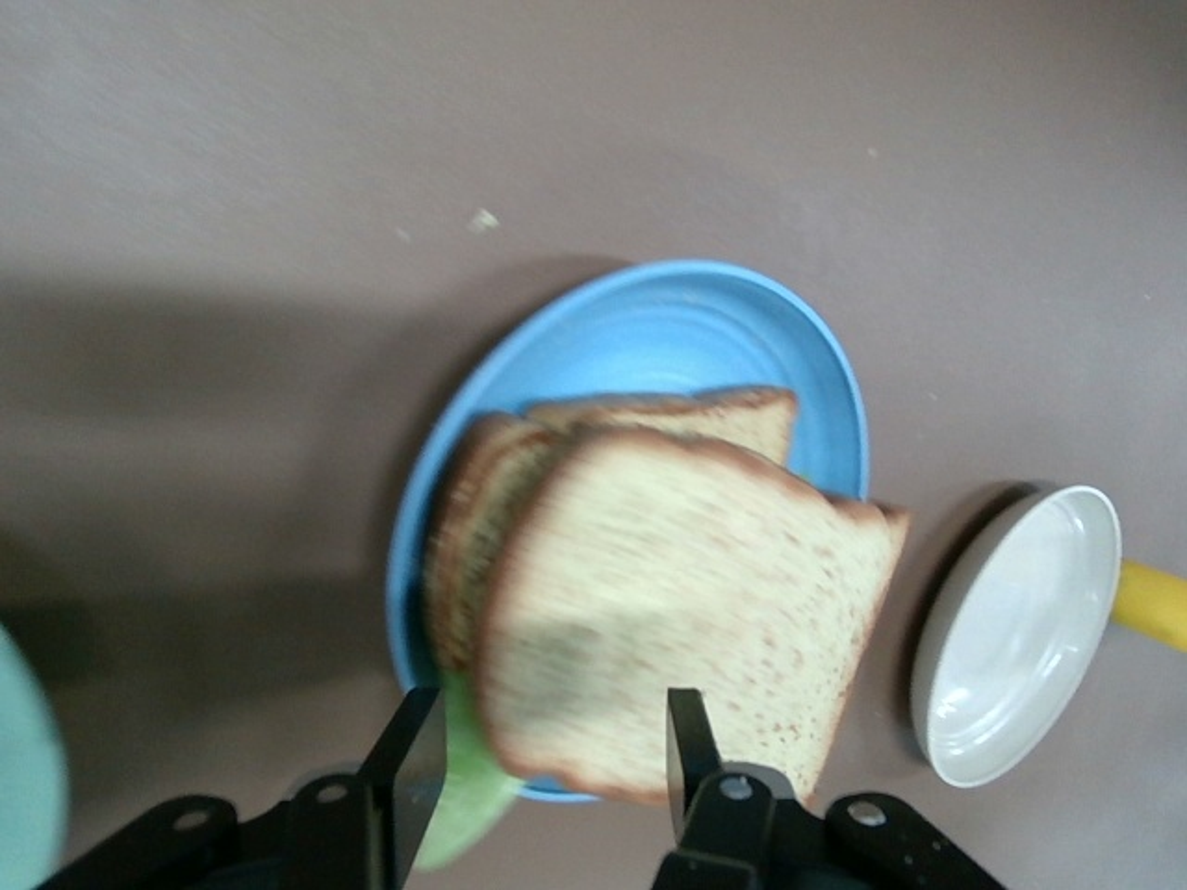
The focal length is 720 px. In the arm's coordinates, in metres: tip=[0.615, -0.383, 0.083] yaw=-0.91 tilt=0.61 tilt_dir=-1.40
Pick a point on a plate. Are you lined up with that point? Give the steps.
Plate: pixel (703, 314)
Spot straight below the gripper: (490, 645)
Error right in the image ≈ 0.107 m
Error up in the image ≈ 0.071 m
Image right, in the arm's axes = (cos(yaw), sin(yaw)) = (cos(-0.91), sin(-0.91)) = (0.614, -0.790)
Image up, in the arm's axes = (-sin(yaw), cos(yaw)) = (0.790, 0.614)
Move = error right · image right + error up · image up = 0.107 · (0.614, -0.790) + 0.071 · (0.790, 0.614) = (0.122, -0.041) m
Target = tip + move = (0.615, -0.383) + (0.122, -0.041) = (0.737, -0.424) m
Distance to move = √(0.122² + (-0.041)²) = 0.129 m
Lined up (within 0.02 m)? 0.129 ≥ 0.02, so no
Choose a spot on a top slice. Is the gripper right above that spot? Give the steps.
Top slice: pixel (685, 614)
Spot straight below the gripper: (490, 645)
Error right in the image ≈ 0.058 m
Error up in the image ≈ -0.004 m
Image right, in the arm's axes = (cos(yaw), sin(yaw)) = (cos(-0.91), sin(-0.91)) = (0.614, -0.790)
Image up, in the arm's axes = (-sin(yaw), cos(yaw)) = (0.790, 0.614)
Move = error right · image right + error up · image up = 0.058 · (0.614, -0.790) + (-0.004) · (0.790, 0.614) = (0.032, -0.048) m
Target = tip + move = (0.615, -0.383) + (0.032, -0.048) = (0.647, -0.431) m
Distance to move = √(0.032² + (-0.048)²) = 0.058 m
Lined up (within 0.02 m)? 0.058 ≥ 0.02, so no
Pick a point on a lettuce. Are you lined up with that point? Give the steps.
Lettuce: pixel (455, 805)
Spot straight below the gripper: (490, 645)
Error right in the image ≈ -0.014 m
Error up in the image ≈ -0.052 m
Image right, in the arm's axes = (cos(yaw), sin(yaw)) = (cos(-0.91), sin(-0.91)) = (0.614, -0.790)
Image up, in the arm's axes = (-sin(yaw), cos(yaw)) = (0.790, 0.614)
Move = error right · image right + error up · image up = -0.014 · (0.614, -0.790) + (-0.052) · (0.790, 0.614) = (-0.050, -0.021) m
Target = tip + move = (0.615, -0.383) + (-0.050, -0.021) = (0.565, -0.404) m
Distance to move = √((-0.050)² + (-0.021)²) = 0.054 m
Lined up (within 0.02 m)? 0.054 ≥ 0.02, so no
